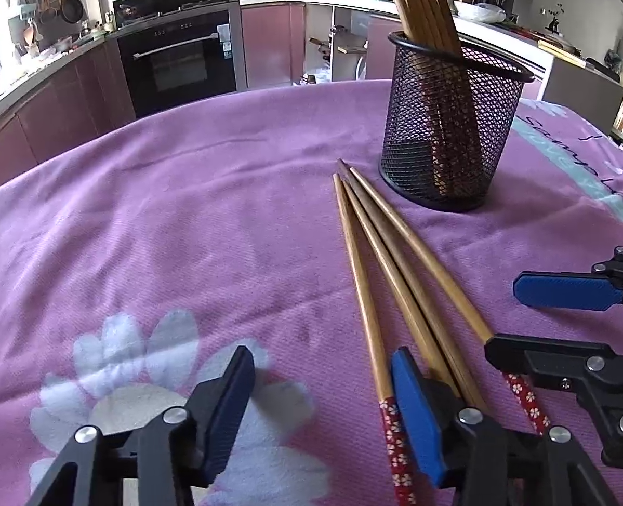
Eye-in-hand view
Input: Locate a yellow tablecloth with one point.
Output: No yellow tablecloth in view
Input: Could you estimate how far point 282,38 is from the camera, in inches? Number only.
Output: 72.3
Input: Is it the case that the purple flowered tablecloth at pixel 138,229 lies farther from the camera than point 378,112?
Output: Nope
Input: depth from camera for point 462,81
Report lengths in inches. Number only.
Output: 5.0
